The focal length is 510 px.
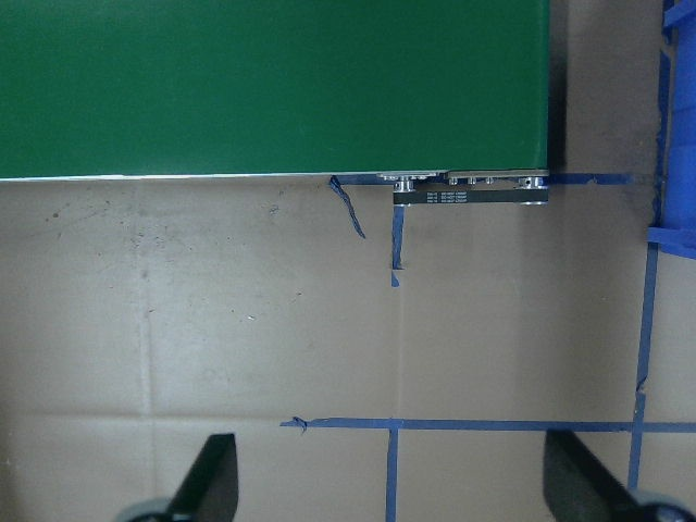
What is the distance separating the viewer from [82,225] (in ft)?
1.596

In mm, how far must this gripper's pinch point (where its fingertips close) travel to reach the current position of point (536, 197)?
294

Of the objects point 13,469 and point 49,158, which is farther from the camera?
point 13,469

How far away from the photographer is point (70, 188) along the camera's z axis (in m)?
0.482

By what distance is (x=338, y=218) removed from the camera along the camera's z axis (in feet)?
1.571

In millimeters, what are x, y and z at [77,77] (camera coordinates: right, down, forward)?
(-218, -147, 403)

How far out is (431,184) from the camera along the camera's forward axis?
0.416m

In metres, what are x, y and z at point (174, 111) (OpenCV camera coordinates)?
(-0.140, -0.119, 0.402)

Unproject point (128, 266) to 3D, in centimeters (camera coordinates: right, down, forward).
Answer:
(-21.5, 0.6, 49.1)

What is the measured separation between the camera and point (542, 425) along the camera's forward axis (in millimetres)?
497

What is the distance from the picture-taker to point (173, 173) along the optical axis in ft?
1.333

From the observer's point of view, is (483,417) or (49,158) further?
(483,417)

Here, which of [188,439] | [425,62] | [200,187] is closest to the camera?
[425,62]

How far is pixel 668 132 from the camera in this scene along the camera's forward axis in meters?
0.458

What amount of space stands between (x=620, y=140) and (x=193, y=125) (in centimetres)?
37.7

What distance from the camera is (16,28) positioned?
0.400 m

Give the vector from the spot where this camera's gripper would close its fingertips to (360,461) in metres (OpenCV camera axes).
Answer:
(-0.002, 0.144, 0.347)

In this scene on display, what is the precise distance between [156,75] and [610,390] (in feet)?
1.634

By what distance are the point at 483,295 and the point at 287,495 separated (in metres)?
0.282

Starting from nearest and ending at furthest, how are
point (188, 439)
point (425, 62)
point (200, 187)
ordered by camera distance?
point (425, 62) < point (200, 187) < point (188, 439)

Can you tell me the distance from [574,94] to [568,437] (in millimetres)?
405

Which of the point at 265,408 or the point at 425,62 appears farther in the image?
the point at 265,408

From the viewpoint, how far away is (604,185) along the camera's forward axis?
467 millimetres

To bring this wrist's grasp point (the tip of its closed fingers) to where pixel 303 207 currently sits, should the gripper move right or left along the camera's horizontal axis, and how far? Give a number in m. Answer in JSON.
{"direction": "left", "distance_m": 0.056}

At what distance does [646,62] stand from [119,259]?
52.2 centimetres

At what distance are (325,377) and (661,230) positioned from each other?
0.337m

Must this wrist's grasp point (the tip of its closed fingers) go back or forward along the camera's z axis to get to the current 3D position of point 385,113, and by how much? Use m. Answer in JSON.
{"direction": "forward", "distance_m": 0.237}
